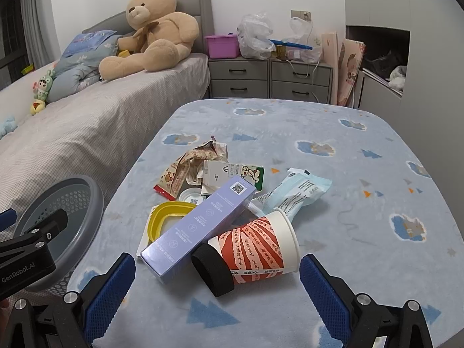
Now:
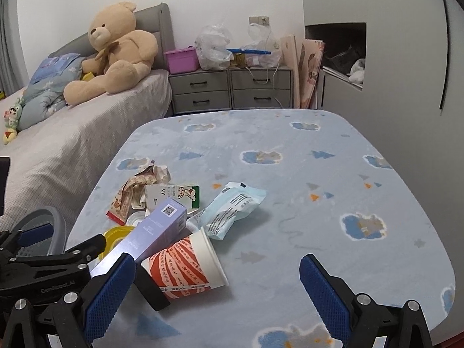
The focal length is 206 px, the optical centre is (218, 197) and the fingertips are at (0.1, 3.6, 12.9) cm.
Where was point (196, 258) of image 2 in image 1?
[277, 239]
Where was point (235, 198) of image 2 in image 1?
[303, 184]
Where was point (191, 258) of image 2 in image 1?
[270, 239]
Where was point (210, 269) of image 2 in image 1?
[289, 252]
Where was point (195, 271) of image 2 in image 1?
[274, 254]
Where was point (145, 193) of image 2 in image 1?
[204, 168]
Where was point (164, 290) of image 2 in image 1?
[234, 274]
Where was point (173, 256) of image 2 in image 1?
[250, 237]
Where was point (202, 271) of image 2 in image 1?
[280, 255]
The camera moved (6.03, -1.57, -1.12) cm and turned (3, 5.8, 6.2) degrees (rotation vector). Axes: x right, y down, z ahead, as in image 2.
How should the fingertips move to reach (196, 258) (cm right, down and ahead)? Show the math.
Same point in image 1: (277, 239)
Lens distortion: small
With the camera's turn undone = (277, 239) rotated by (-3, -5.8, -6.2) degrees = (260, 244)
Parallax in x = 260 - 196 = 64 px
Pixels from centre = 260 - 218 = 42 px
Depth = (focal length × move right - pixels from centre × move ahead) / parallax = (206 × 6.03 - 42 × (-1.12)) / 64 = (1242.18 - (-47.04)) / 64 = 1289.22 / 64 = 20.1 cm
Right of the camera = (x - centre x) × depth / focal length = (196 - 218) × 20.1 / 206 = -2.1 cm
Down from the camera = (y - centre y) × depth / focal length = (258 - 197) × 20.1 / 206 = 6.0 cm
From the fingertips = (right, down, depth) - fingertips = (-2.1, 6.0, 20.1) - (0.1, 3.6, 12.9) = (-2.2, 2.4, 7.2) cm
Between the fingers? no
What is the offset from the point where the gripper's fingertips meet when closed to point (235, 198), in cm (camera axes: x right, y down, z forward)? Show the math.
Same point in image 1: (303, 184)
Lens distortion: too large to triangulate
Estimated depth ≈ 27.7 cm
Right of the camera = (x - centre x) × depth / focal length = (235 - 218) × 27.7 / 206 = 2.3 cm
Down from the camera = (y - centre y) × depth / focal length = (198 - 197) × 27.7 / 206 = 0.1 cm
From the fingertips = (right, down, depth) - fingertips = (2.3, 0.1, 27.7) - (0.1, 3.6, 12.9) = (2.2, -3.5, 14.8) cm
Between the fingers? no
